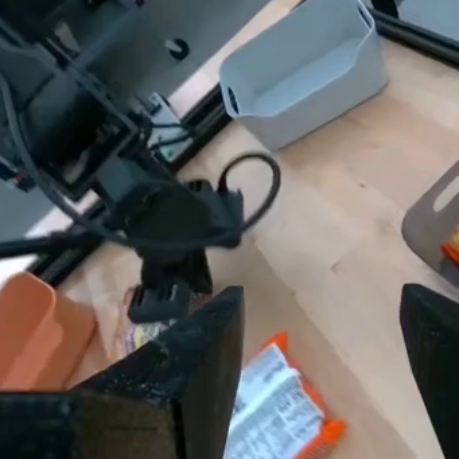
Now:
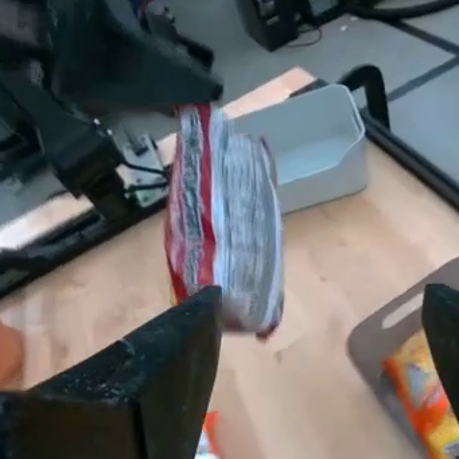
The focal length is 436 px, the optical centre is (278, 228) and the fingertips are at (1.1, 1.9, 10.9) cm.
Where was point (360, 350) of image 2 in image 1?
[415, 237]
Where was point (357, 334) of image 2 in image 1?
[409, 222]
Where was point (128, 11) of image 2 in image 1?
out of view
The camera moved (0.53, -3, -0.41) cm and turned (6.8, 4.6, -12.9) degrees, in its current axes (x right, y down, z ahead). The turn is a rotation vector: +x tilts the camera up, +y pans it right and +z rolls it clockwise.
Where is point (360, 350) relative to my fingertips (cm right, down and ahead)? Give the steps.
In image 1: (415, 237)
Lens distortion: small
With the camera's turn undone = (415, 237) rotated by (-6.8, -4.6, 12.9) degrees = (368, 314)
Shift in y = 314 − 350 = -36 px
Pixels from centre = 314 − 228 = 86 px
Depth = (focal length × move down − pixels from centre × move ahead) ÷ shift = (436 × (-3) − 86 × (-0.41)) ÷ (-36) = (-1308 − (-35.26)) ÷ (-36) = -1272.74 ÷ (-36) = 35.4 cm
Right of the camera = (x − centre x) × depth ÷ focal length = (360 − 278) × 35.4 ÷ 436 = 6.7 cm
Down from the camera = (y − centre y) × depth ÷ focal length = (350 − 228) × 35.4 ÷ 436 = 9.9 cm
Offset = (right, down, depth) − fingertips = (6.7, 9.9, 35.4) − (1.1, 1.9, 10.9) = (5.6, 8.0, 24.5) cm
Would the fingertips close on that exact spot? no
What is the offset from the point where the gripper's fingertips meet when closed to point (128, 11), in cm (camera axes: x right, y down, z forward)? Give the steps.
In image 1: out of view, so can't triangulate
Depth by eye ≈ 22.8 cm
Right of the camera ≈ -7.9 cm
Down from the camera ≈ -11.5 cm
Offset = (right, down, depth) − fingertips = (-7.9, -11.5, 22.8) − (1.1, 1.9, 10.9) = (-9.0, -13.4, 11.9) cm
Would the fingertips close on that exact spot? no
